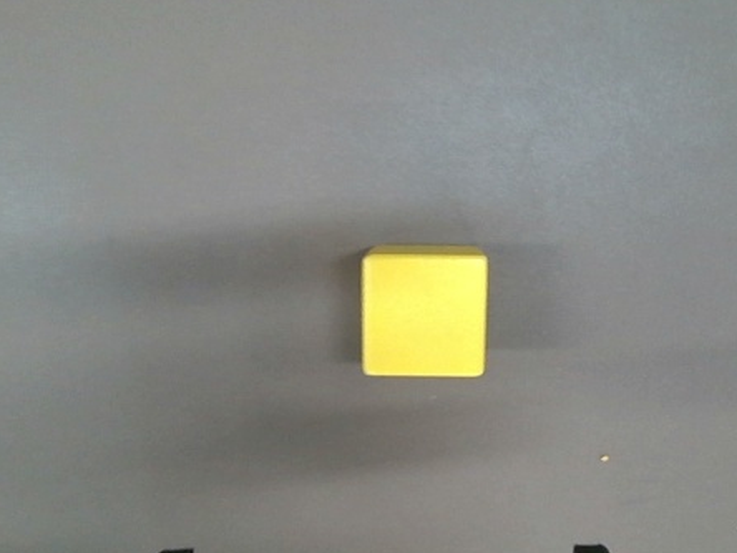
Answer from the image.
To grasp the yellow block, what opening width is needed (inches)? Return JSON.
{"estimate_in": 1.9}
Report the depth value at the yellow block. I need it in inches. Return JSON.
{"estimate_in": 10.1}
